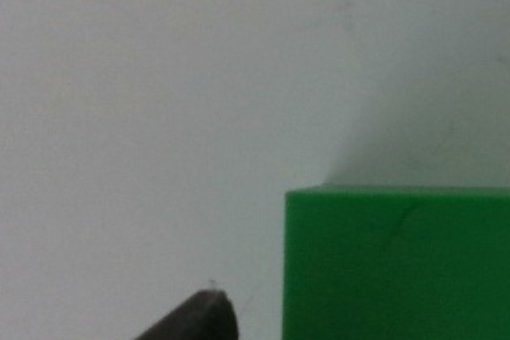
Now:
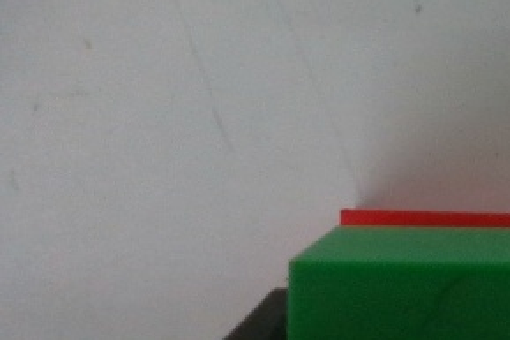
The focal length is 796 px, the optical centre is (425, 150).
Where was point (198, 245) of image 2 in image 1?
out of view
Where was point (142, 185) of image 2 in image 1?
out of view
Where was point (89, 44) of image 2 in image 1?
out of view
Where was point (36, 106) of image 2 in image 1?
out of view
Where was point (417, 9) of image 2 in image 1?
out of view
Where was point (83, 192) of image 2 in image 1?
out of view
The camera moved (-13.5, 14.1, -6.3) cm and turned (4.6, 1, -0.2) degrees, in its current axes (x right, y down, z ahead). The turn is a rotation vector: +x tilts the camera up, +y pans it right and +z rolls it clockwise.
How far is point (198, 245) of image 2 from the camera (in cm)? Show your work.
In image 1: out of view, so can't triangulate
Depth by eye ≈ 19.1 cm
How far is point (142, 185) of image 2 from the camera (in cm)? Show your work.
In image 1: out of view, so can't triangulate
Depth by eye ≈ 19.1 cm
